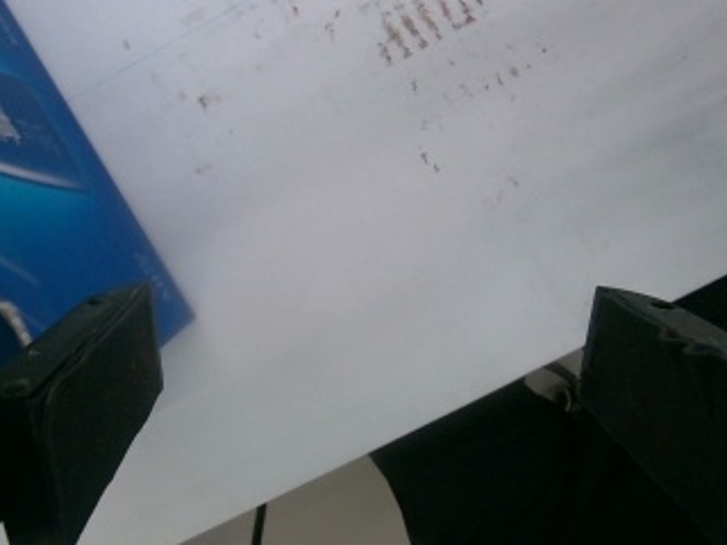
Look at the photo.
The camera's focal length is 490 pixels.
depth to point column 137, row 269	0.273 m
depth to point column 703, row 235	0.346 m
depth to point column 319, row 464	0.343 m
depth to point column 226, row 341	0.325 m
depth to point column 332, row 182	0.317 m
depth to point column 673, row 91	0.331 m
